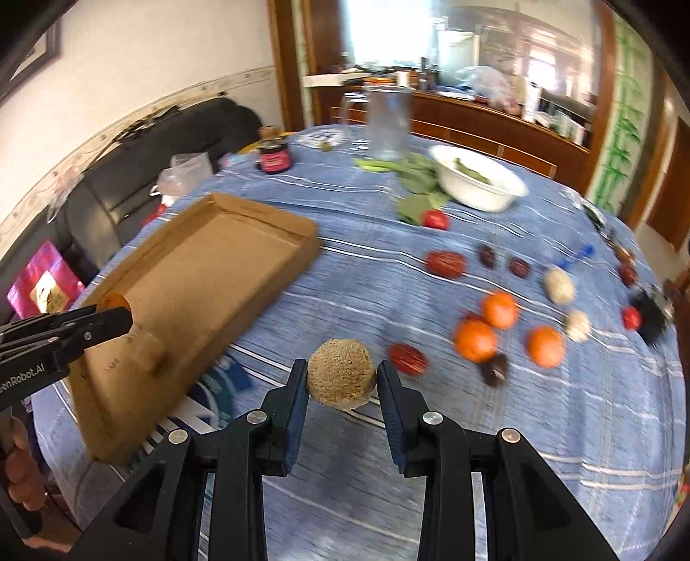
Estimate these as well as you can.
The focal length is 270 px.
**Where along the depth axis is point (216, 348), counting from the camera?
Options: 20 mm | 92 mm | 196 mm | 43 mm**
196 mm

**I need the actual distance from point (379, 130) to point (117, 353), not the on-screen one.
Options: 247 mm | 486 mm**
486 mm

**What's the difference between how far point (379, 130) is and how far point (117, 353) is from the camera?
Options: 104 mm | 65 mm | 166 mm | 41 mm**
166 mm

